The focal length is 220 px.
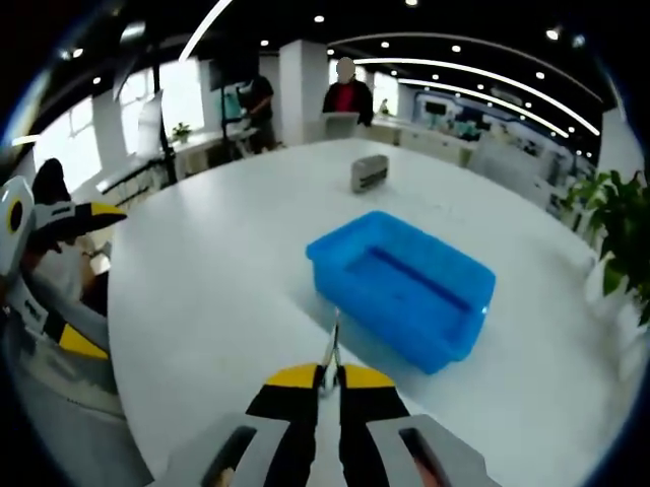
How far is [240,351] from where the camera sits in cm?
17.6

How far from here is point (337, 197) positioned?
1.391 ft

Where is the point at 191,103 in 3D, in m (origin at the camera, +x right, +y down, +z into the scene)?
(-2.506, -2.839, 2.582)

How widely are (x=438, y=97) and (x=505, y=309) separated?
19.052ft

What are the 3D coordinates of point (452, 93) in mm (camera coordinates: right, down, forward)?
(2947, -3902, 3325)

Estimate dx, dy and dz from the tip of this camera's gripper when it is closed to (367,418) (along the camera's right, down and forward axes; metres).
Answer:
(0.009, -0.008, -0.068)

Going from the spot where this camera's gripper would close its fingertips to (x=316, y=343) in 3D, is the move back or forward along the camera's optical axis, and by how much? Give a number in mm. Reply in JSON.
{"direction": "forward", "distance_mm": 62}

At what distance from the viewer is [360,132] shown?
352.9 centimetres

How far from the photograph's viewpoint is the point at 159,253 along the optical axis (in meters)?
0.285

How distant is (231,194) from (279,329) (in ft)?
1.236

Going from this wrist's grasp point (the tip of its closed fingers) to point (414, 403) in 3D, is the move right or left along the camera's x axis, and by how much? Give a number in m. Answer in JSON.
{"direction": "right", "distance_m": 0.068}

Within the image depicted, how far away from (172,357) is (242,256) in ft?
0.541

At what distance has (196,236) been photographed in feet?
1.047

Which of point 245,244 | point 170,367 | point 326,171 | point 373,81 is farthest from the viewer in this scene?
point 373,81

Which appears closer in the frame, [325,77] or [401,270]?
[401,270]

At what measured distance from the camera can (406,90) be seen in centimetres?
418.1

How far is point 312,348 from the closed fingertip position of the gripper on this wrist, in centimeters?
6.4

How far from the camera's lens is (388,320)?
0.166m

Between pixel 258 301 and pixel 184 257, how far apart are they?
0.162m

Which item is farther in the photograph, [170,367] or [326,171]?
[326,171]

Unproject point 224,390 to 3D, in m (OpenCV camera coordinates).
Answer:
(-0.088, 0.113, 0.145)

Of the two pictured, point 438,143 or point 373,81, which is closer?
point 438,143

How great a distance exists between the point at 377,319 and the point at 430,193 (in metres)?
0.414

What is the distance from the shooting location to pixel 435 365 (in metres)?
0.145

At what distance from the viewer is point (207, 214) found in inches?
14.88

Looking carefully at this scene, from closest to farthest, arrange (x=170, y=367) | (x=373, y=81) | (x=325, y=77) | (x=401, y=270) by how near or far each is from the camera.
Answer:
1. (x=170, y=367)
2. (x=401, y=270)
3. (x=325, y=77)
4. (x=373, y=81)

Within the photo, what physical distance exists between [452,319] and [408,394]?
0.098m
